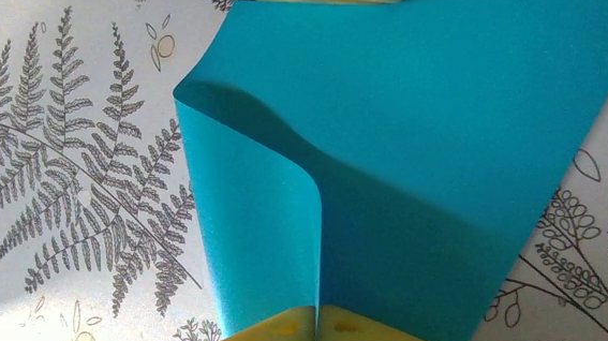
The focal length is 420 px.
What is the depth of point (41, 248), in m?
0.148
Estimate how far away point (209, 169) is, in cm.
11.6
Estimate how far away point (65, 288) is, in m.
0.140
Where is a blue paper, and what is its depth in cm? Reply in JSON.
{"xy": [436, 112], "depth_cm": 8.9}
